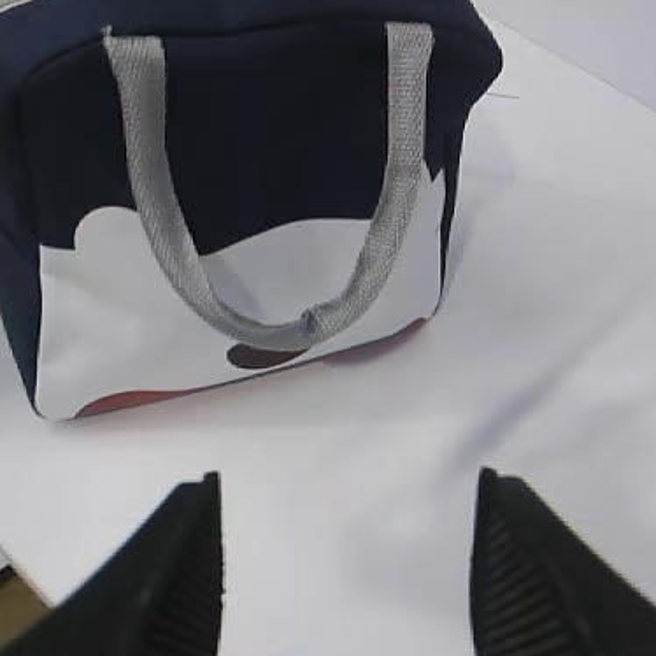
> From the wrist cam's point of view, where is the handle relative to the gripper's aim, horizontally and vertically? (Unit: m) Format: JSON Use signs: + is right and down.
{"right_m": -0.069, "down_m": -0.041}
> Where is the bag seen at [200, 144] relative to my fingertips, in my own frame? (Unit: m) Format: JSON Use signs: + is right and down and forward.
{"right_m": -0.052, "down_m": -0.009, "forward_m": 0.238}
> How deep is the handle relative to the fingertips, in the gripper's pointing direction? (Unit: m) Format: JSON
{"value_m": 0.221}
